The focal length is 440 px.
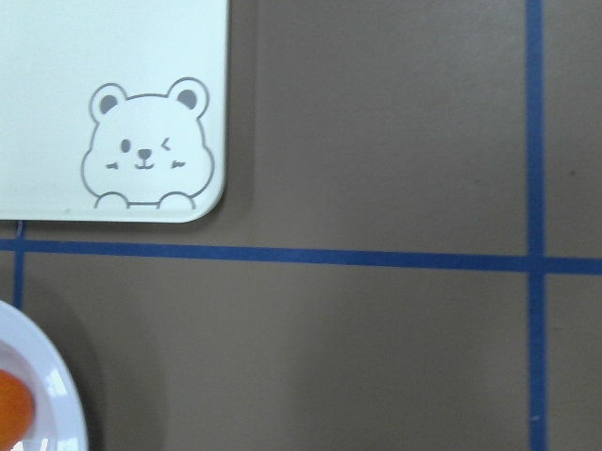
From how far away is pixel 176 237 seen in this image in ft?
1.087

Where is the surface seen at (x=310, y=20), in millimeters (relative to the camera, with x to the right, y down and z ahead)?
(7, -147, 313)

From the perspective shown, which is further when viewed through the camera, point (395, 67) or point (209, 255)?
point (209, 255)

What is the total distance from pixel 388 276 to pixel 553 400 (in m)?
0.121

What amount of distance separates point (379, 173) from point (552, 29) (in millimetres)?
138

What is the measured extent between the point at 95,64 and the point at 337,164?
219 mm

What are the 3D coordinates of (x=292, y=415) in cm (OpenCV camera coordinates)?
(-0.6, 13.2, 30.3)

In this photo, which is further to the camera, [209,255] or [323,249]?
[209,255]

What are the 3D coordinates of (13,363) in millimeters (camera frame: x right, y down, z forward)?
(-231, 111, 350)

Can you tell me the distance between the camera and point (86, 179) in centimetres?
35.2

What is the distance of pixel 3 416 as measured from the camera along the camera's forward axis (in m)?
0.318

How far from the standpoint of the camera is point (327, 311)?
0.984 ft

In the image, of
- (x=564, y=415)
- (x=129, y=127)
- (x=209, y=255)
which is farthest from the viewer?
(x=129, y=127)

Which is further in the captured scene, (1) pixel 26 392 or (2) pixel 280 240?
(1) pixel 26 392

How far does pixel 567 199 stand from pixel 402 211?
0.323 feet

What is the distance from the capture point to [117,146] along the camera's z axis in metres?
0.346

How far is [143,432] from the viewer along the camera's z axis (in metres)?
0.331

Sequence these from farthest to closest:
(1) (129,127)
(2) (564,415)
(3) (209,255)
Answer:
(1) (129,127)
(3) (209,255)
(2) (564,415)

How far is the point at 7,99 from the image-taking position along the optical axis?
376 mm

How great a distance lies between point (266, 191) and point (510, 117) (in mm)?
168

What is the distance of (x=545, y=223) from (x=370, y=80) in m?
0.146

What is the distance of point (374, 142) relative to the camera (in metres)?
0.297

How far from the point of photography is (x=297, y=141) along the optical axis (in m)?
0.311
